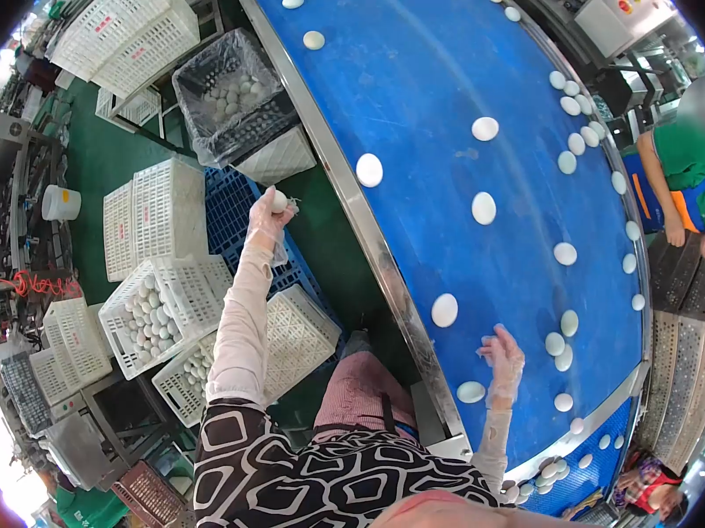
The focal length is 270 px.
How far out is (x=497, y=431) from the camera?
0.364m

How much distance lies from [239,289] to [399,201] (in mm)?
316

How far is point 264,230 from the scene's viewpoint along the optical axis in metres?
0.460

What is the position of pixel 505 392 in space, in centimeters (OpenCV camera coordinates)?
(27.2, 22.7, 38.3)

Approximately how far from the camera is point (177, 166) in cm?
95.8

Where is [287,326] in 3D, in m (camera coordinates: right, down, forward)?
(-0.244, 0.233, 0.978)

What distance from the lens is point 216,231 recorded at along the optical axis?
48.80 inches

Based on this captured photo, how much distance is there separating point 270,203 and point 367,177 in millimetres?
199

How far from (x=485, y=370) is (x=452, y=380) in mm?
77

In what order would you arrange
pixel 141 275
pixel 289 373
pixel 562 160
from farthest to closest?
pixel 289 373
pixel 141 275
pixel 562 160

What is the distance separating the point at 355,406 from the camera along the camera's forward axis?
0.571m

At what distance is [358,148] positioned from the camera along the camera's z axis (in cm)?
48.0

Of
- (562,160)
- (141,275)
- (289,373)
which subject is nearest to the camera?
(562,160)

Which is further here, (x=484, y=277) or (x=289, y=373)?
(x=289, y=373)

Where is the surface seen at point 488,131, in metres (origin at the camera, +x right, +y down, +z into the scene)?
(0.267, -0.262, 0.437)

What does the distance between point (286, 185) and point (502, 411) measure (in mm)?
1422

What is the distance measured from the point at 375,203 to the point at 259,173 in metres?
0.863

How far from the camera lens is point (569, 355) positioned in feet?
1.486

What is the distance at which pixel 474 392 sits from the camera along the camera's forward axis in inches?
18.21

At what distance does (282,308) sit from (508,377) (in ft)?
2.618

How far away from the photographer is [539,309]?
0.482m

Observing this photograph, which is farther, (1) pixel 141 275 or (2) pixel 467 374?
(1) pixel 141 275
